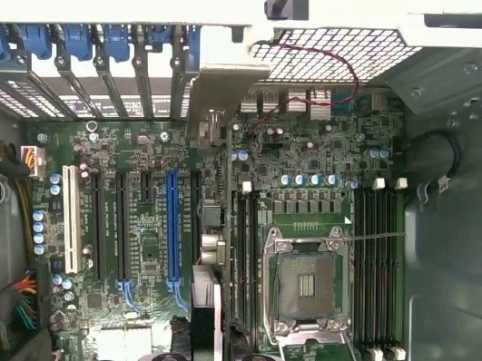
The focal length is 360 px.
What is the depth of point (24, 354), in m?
0.233
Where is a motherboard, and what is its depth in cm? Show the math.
Position in the image: (130, 203)
Edge pixels: (35, 243), (398, 243)
Span in pixels = 398 - 35 = 363 px
Physical span: about 31.1 cm
Depth = focal length * physical span / span in pixels = 360 * 31.1 / 363 = 30.8 cm
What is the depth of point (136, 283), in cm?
30.1
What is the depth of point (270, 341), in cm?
30.8
